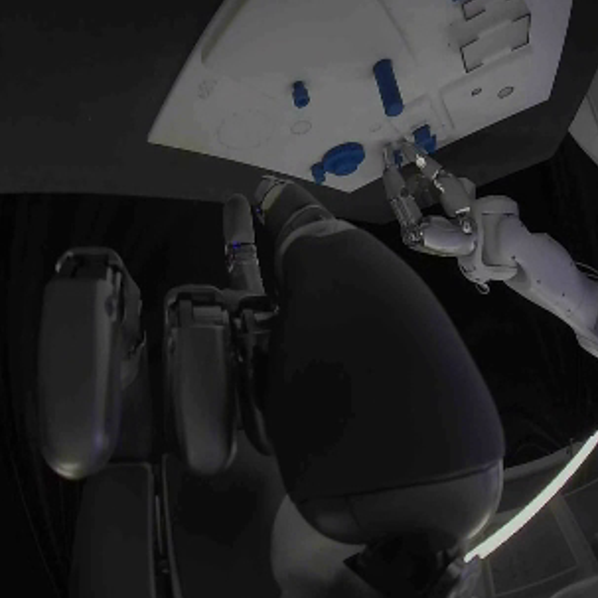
**The point at (93, 50) is how far from the camera? Reply in plain English.**
It's 0.11m away.

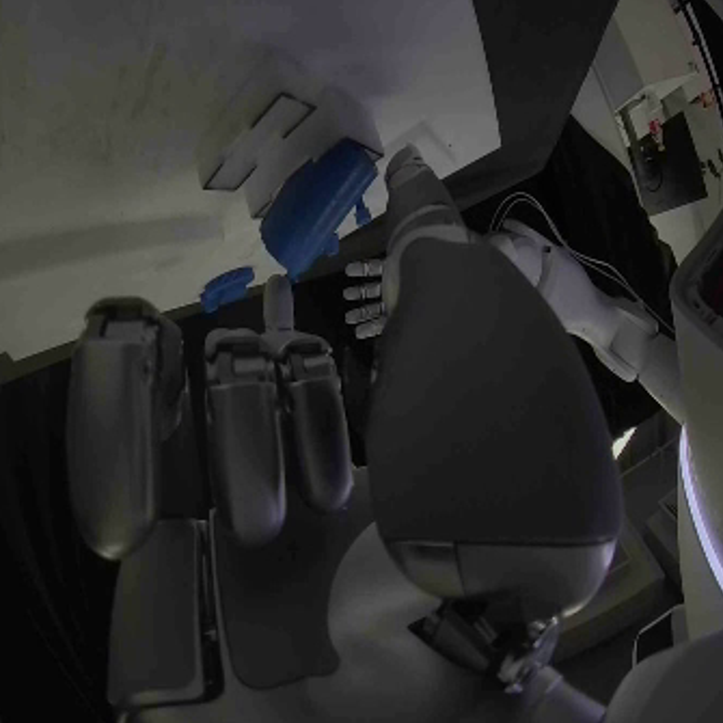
**The point at (454, 14) is how far from the camera? Reply in plain English.**
It's 0.07m away.

